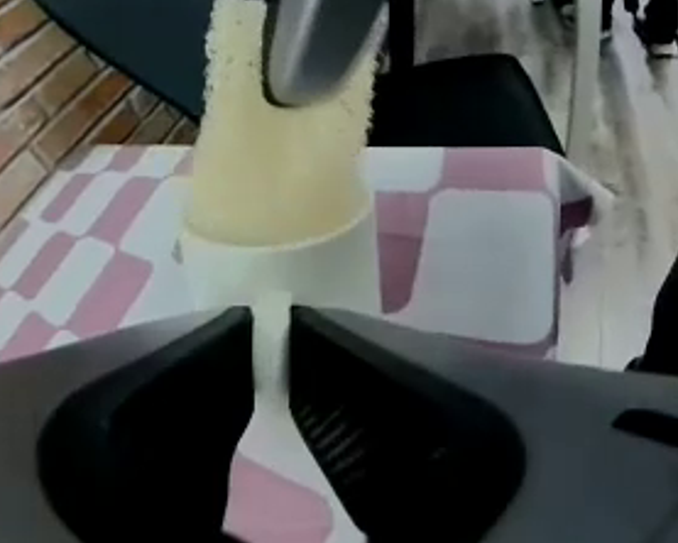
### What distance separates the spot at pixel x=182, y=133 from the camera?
about 26.5in

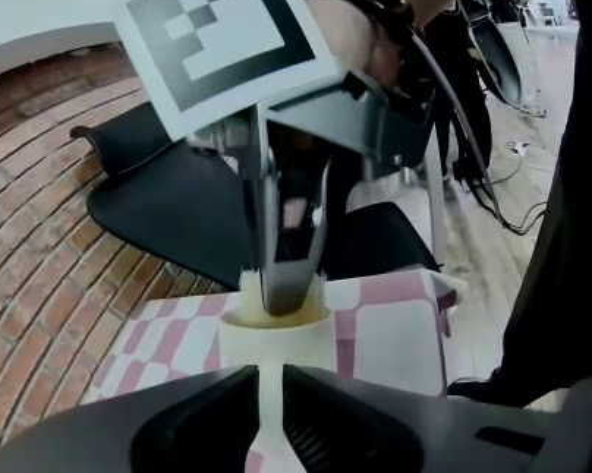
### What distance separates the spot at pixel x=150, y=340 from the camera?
about 13.7in

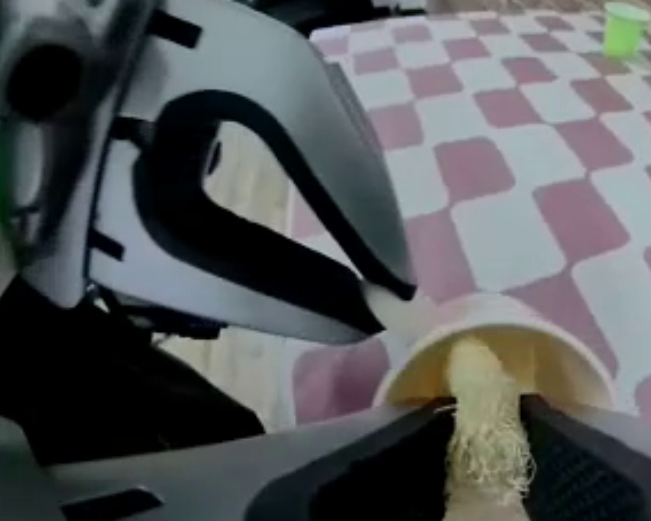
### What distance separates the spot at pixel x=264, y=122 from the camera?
about 4.0in

